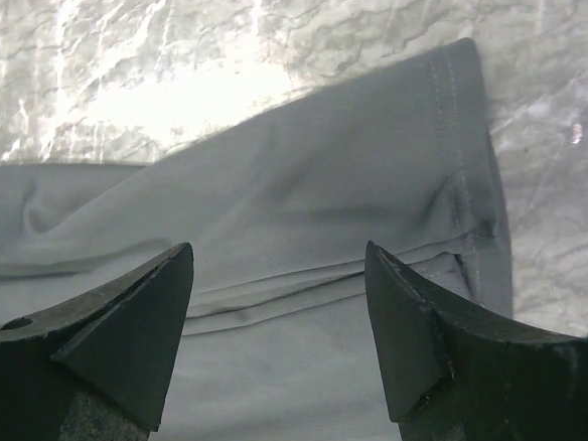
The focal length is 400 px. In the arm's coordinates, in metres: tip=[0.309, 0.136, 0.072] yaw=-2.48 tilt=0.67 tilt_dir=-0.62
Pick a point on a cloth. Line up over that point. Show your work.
Cloth: at (380, 158)
Going straight down, the gripper lands at: (307, 212)
Gap right in the image ≈ 0.036 m
Gap up in the image ≈ 0.029 m
Image right, in the arm's axes = (cos(yaw), sin(yaw)) = (cos(-2.48), sin(-2.48)) = (-0.789, -0.614)
Image up, in the arm's axes = (-sin(yaw), cos(yaw)) = (0.614, -0.789)
Move = gap right × image right + gap up × image up = 0.036 × (-0.789, -0.614) + 0.029 × (0.614, -0.789) = (-0.011, -0.045) m
Goal = tip + move = (0.309, 0.136) + (-0.011, -0.045) = (0.298, 0.091) m
Length of the move = √((-0.011)² + (-0.045)²) = 0.046 m
Lined up before the move (within 0.02 m)? 0.046 ≥ 0.02, so no
